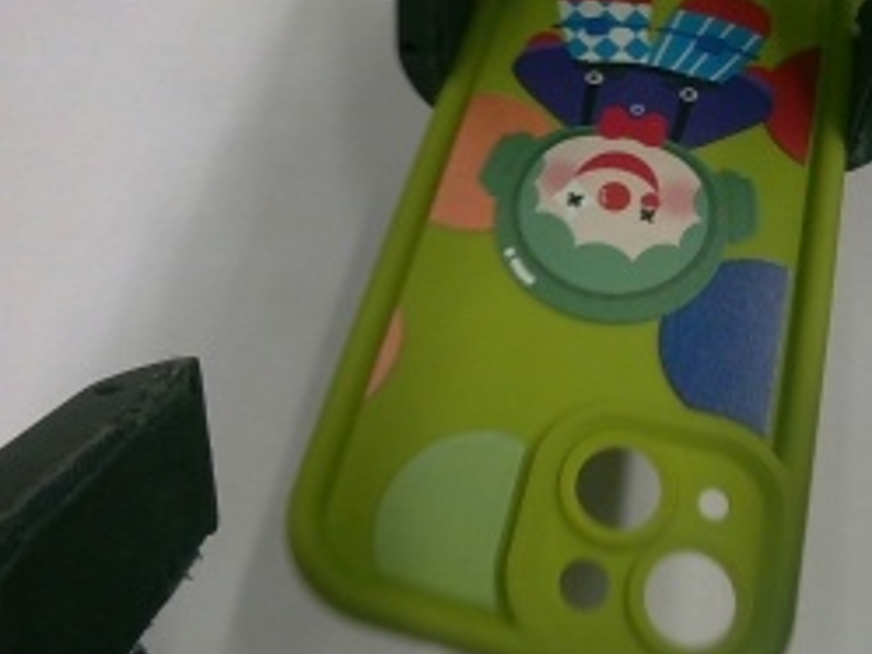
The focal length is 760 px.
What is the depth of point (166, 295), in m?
0.199
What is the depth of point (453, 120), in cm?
14.0
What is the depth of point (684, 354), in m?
0.121
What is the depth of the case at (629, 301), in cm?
12.4
